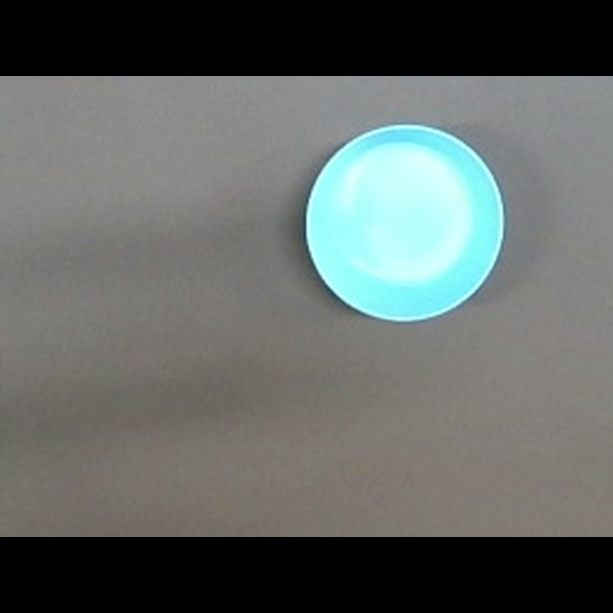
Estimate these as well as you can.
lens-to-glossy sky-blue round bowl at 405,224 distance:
587 mm
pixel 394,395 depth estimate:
619 mm
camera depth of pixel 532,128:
570 mm
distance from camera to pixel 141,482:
645 mm
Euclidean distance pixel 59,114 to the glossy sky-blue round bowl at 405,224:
233 mm
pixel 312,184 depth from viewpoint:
588 mm
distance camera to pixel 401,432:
625 mm
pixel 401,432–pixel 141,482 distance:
186 mm
